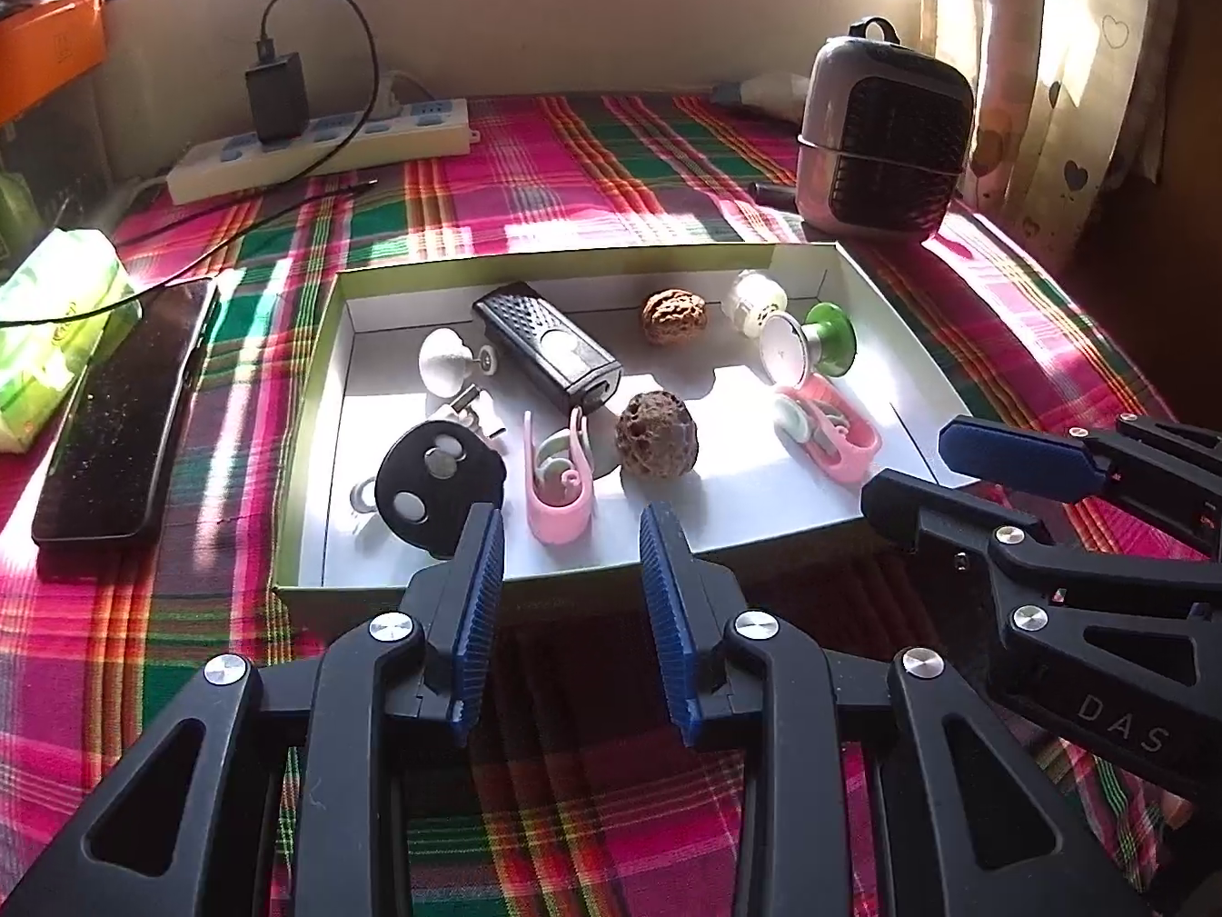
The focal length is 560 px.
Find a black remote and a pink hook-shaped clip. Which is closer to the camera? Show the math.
Black remote: pixel (562, 360), depth: about 20.9 cm
Pink hook-shaped clip: pixel (552, 523), depth: about 17.3 cm
Compare the depths: 17.3 < 20.9
Closer to the camera: pink hook-shaped clip
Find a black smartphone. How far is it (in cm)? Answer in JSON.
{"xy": [104, 495], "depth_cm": 16.5}
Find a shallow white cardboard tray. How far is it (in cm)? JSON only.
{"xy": [754, 491], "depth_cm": 19.5}
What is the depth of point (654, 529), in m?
0.109
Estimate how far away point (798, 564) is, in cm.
16.0
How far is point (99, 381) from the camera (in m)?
0.206
